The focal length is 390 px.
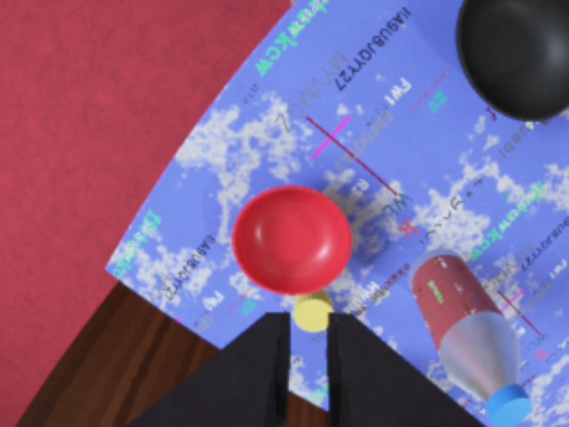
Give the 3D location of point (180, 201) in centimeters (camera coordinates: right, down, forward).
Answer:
(-9.9, -1.2, 36.7)

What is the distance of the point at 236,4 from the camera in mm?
1080

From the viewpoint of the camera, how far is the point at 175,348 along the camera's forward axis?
761mm

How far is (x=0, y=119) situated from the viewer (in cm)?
122.8

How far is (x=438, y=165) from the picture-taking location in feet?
1.117

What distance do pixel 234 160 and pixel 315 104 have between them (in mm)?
87

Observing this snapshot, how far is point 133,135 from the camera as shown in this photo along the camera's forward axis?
4.054 feet

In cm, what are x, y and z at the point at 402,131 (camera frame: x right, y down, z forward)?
(10.3, -7.3, 33.2)

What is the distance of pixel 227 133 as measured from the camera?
1.123ft

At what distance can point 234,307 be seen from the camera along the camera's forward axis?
1.326ft

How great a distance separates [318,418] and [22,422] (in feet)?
2.212

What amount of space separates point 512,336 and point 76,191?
1.431m

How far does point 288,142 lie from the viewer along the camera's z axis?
1.123ft
